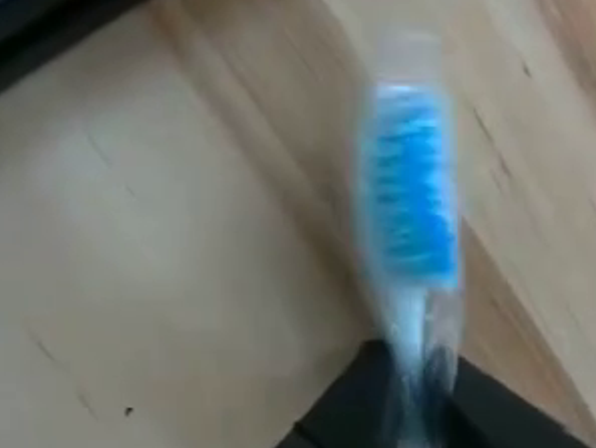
Question: Would you say the point at (x=117, y=37) sits under 20 cm away from the camera?
Answer: Yes

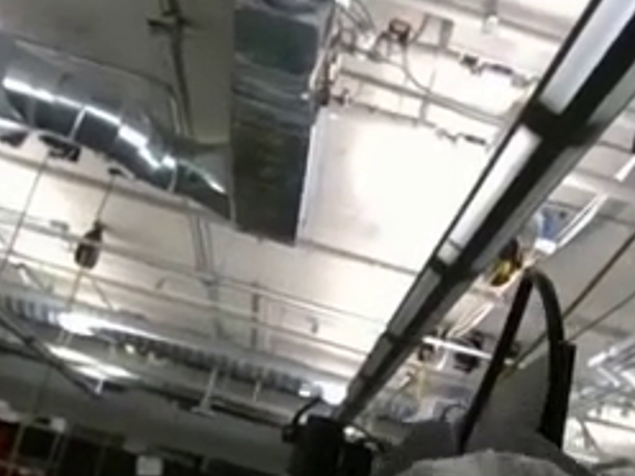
Question: Would you say the point at (x=538, y=49) sits under 200 cm away from the camera?
Answer: No

